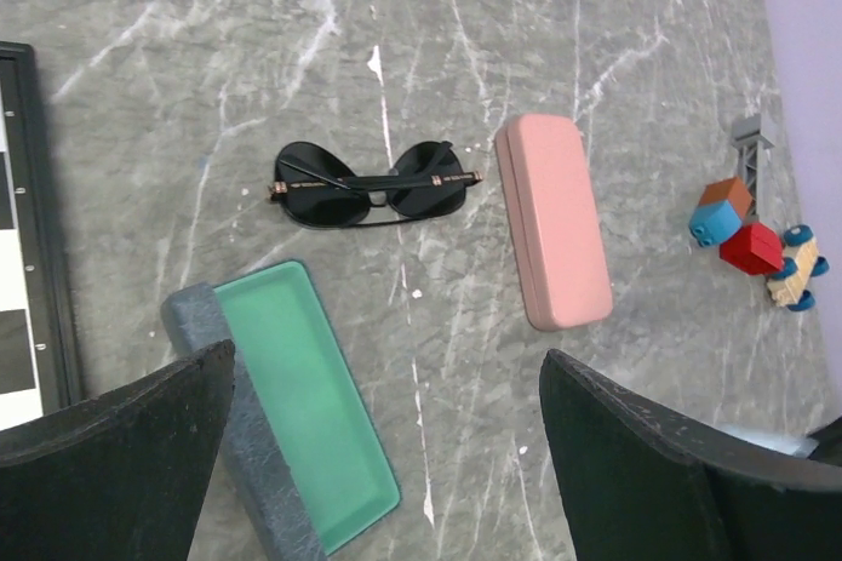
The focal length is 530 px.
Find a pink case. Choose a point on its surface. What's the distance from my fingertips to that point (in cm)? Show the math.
Where the fingertips would meet: at (385, 355), depth: about 14.9 cm
Pink case: at (542, 156), depth: about 38.9 cm
Ahead = object depth - fingertip depth = 38.9 - 14.9 = 24.0 cm
Right of the fingertips: about 10.7 cm
Down from the fingertips: about -11.9 cm
Total distance = sqrt(ahead^2 + right^2 + down^2) = sqrt(24.0^2 + 10.7^2 + (-11.9)^2) = 28.8 cm
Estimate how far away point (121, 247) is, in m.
0.269
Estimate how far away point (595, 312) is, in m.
0.399
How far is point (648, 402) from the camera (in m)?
0.103
